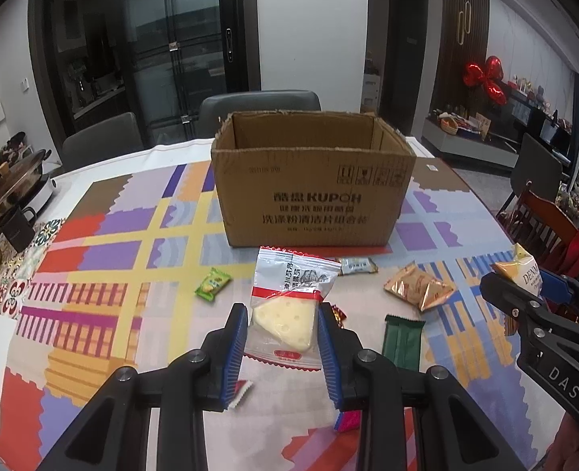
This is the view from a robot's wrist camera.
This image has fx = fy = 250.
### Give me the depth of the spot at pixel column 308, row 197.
I'd say 0.286 metres.

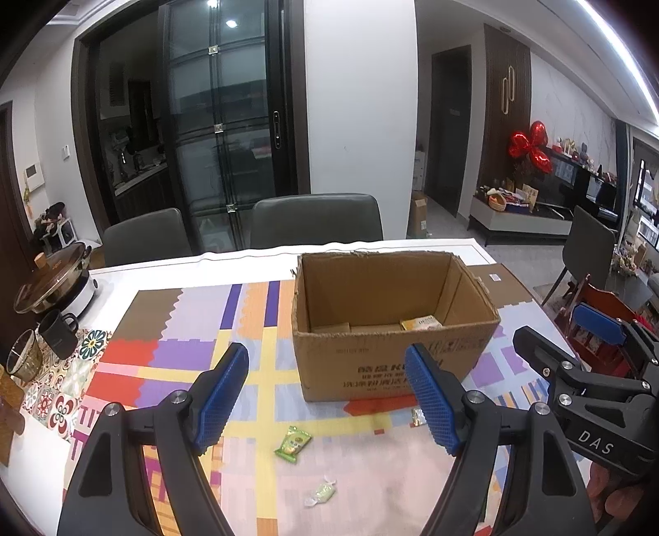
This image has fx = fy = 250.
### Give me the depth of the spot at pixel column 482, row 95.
I'd say 1.618 metres.

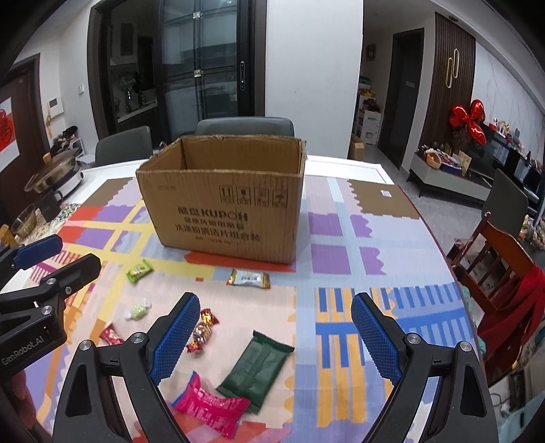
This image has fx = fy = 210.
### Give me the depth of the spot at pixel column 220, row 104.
I'd say 1.304 metres.

